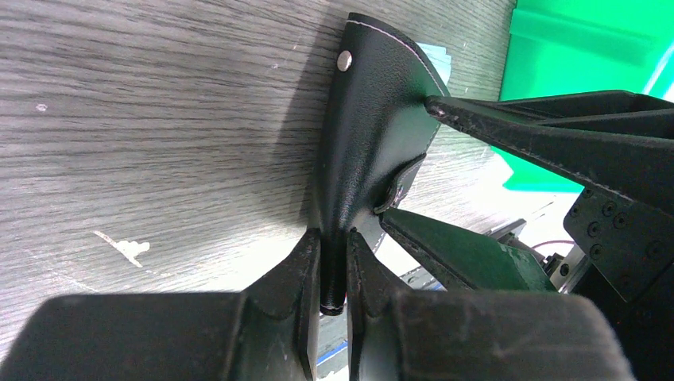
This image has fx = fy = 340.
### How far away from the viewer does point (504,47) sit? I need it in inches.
8.6in

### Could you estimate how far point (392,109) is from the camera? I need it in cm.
12.6cm

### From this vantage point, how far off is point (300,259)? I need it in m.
0.102m

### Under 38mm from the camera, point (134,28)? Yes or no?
no

